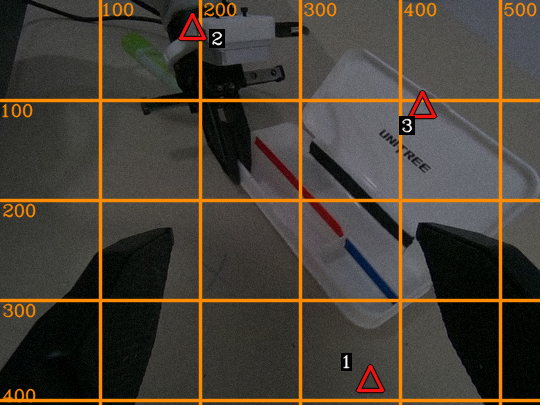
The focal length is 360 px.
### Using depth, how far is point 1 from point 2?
Taking depth into account, point 1 and point 2 are 0.257 metres apart.

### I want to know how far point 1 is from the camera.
Point 1 is at a depth of 0.225 metres.

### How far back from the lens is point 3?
The depth of point 3 is 0.287 metres.

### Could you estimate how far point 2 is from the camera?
From the viewpoint of this photo, point 2 is 0.242 metres away.

